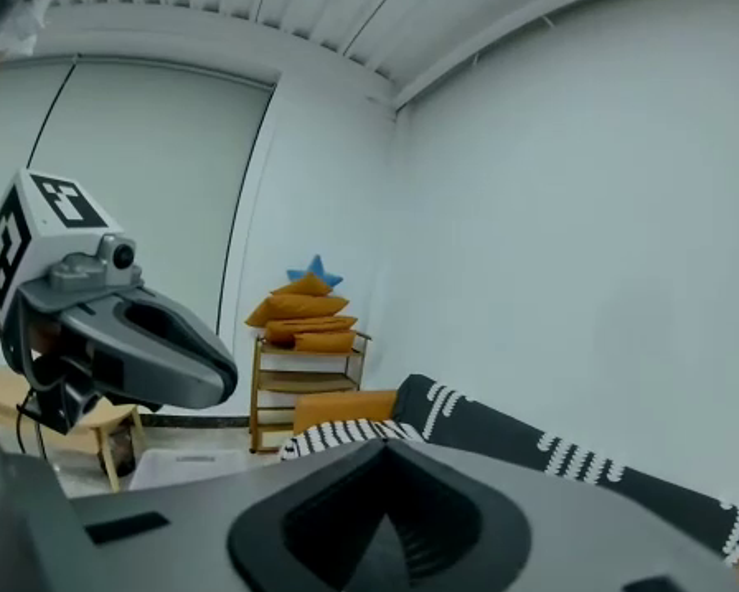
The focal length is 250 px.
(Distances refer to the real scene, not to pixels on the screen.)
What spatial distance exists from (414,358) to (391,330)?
30.1cm

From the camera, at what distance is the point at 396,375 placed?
1567 mm

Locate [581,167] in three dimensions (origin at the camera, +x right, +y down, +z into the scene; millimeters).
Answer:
(858, -554, 769)

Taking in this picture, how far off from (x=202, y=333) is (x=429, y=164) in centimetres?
182.1

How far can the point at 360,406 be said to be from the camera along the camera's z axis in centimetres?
119.2

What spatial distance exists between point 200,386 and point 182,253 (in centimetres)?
184.8

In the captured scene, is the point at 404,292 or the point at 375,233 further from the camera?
the point at 375,233

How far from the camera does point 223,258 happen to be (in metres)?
1.618

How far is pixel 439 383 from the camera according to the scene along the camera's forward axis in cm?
125.0

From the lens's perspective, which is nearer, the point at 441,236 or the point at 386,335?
the point at 441,236

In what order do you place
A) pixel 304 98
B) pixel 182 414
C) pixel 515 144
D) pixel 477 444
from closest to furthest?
pixel 477 444
pixel 515 144
pixel 182 414
pixel 304 98

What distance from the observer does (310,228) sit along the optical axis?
5.572 ft

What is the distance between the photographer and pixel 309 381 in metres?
1.569

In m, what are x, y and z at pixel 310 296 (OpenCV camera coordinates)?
(-0.352, -0.002, 1.471)

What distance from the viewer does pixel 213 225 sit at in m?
1.571

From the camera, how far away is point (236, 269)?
1509mm

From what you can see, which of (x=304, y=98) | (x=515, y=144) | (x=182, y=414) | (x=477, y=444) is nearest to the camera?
(x=477, y=444)

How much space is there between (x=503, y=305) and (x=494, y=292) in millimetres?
83

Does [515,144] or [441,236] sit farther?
[441,236]

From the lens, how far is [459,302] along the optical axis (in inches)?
48.70

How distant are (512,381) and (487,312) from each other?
1.109ft

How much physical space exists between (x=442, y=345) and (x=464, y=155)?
3.738 feet

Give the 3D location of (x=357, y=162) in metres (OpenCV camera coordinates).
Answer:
(-0.102, -1.035, 1.815)
